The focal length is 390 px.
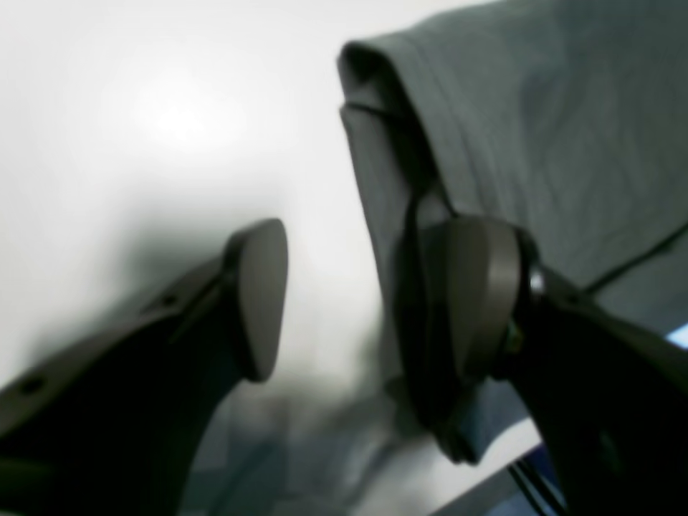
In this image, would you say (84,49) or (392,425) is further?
(392,425)

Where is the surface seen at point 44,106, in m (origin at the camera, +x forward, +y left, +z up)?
(0.103, 0.074, 0.038)

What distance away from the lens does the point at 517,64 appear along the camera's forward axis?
13.6 centimetres

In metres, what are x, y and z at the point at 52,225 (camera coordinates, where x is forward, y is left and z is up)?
(0.108, 0.076, 0.008)

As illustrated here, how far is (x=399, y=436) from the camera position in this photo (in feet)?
0.514

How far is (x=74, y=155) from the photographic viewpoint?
4.21 inches

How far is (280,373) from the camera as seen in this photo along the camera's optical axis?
135mm

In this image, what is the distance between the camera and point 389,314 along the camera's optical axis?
0.144 meters

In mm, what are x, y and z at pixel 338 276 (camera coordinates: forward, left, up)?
(135, 2, -6)

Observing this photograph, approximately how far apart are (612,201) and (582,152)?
26 mm

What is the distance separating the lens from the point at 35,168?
4.13 inches

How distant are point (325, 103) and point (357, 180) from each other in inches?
1.01

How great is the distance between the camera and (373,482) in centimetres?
15.7

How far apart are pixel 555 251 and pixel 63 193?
0.159m

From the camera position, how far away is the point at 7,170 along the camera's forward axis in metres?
0.103

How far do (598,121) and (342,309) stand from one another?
0.125 meters

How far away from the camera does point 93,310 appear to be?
11.5 centimetres

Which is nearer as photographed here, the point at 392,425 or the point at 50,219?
the point at 50,219

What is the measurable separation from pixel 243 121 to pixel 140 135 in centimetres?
2.7

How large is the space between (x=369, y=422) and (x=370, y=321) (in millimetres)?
42
